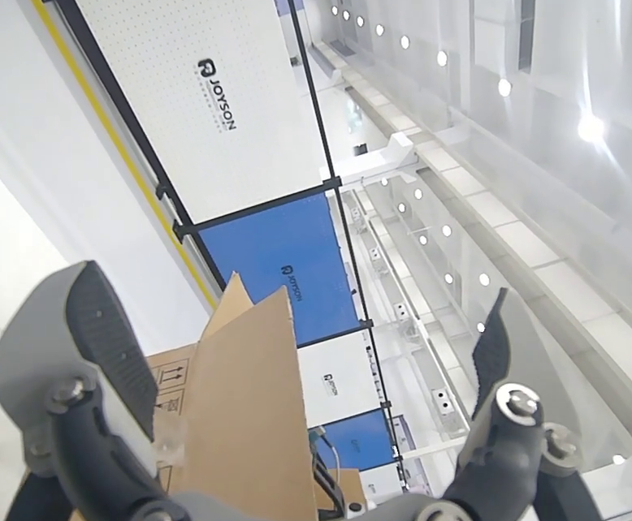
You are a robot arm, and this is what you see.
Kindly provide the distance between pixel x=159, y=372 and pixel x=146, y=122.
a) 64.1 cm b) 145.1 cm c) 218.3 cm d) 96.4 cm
c
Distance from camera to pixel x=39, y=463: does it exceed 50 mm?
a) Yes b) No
a
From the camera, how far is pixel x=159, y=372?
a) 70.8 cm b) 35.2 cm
b
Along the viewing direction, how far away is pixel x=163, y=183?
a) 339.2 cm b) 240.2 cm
b
